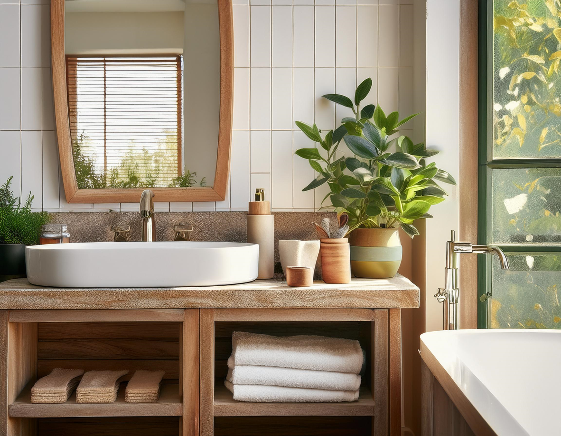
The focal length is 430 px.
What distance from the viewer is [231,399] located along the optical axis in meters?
1.17

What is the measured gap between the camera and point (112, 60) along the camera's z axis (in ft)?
5.03

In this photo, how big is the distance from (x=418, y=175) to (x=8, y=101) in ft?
4.75

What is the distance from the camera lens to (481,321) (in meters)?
1.47

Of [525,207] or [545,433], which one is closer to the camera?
[545,433]

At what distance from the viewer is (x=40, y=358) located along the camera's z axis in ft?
4.88

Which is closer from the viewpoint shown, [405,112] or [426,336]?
[426,336]

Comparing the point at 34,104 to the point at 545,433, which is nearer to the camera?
the point at 545,433

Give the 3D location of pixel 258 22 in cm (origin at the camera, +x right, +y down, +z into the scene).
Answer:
(-8, -71, 156)

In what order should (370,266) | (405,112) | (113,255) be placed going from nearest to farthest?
(113,255)
(370,266)
(405,112)

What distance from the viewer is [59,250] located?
1099mm

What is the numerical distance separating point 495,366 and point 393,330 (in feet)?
1.09

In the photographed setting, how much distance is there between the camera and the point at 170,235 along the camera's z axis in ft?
5.03

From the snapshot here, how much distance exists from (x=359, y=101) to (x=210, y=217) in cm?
67

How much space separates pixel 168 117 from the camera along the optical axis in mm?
1548

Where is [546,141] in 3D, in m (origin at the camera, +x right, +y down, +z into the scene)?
(0.88, -0.25, 1.42)

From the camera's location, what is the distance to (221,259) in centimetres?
114

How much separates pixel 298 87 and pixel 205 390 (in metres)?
1.05

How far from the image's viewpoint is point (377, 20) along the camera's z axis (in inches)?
61.6

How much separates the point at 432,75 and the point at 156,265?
42.9 inches

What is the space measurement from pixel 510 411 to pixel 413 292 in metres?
0.44

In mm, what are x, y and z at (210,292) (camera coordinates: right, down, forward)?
(-180, 193, 1114)

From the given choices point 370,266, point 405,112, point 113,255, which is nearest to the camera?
point 113,255
